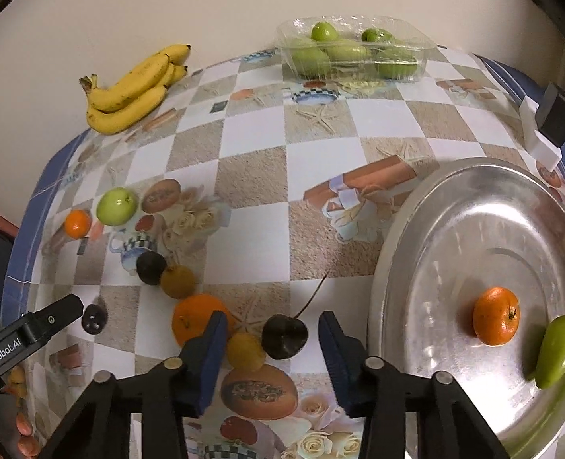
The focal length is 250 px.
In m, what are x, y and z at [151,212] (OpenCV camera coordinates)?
(-0.132, -0.019, 0.223)

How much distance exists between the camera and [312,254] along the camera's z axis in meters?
0.168

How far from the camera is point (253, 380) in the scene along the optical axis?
138 mm

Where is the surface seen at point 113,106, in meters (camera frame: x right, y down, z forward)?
(-0.274, -0.215, 0.296)

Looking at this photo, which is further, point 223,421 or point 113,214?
point 113,214

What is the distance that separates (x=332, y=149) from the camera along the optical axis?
0.204 meters

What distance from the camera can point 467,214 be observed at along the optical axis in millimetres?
151

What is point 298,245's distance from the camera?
0.174m

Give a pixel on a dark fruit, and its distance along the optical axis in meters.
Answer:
(150, 267), 0.172 meters

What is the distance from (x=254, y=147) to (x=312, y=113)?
0.229 ft

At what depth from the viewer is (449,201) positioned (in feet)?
0.478

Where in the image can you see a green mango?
(556,357)

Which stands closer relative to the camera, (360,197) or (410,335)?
(410,335)

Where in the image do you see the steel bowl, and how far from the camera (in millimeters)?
[451, 228], 151 millimeters

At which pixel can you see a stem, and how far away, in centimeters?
(313, 294), 15.6 centimeters

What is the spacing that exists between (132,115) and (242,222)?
304 millimetres

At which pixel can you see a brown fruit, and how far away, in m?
[178,281], 0.160 m

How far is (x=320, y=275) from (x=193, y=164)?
0.171 meters

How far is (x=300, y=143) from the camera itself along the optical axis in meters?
0.214

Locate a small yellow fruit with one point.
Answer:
[245,351]

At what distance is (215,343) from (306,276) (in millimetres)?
87

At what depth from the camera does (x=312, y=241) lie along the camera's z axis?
172 millimetres

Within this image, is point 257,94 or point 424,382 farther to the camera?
point 257,94
